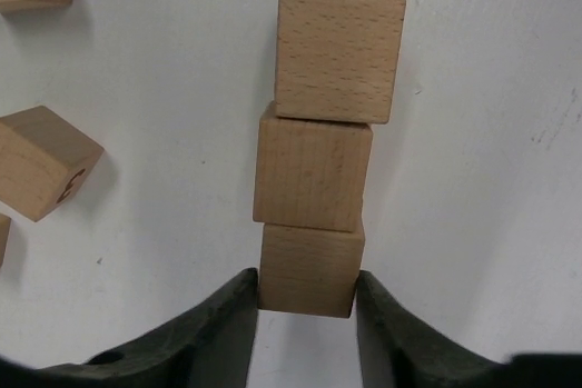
The end cube: how wide (cm)? Tell me briefly.
=> About 2.9 cm across.
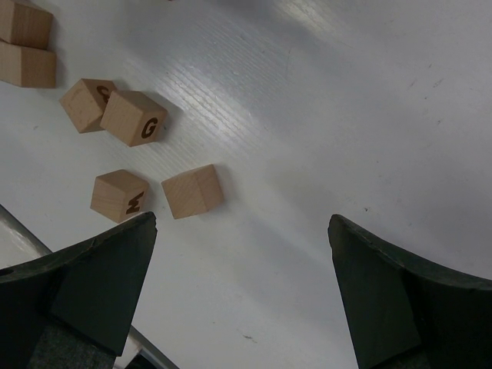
The plain block: how wide (cm)? Tell me briefly.
=> About 4.0 cm across.
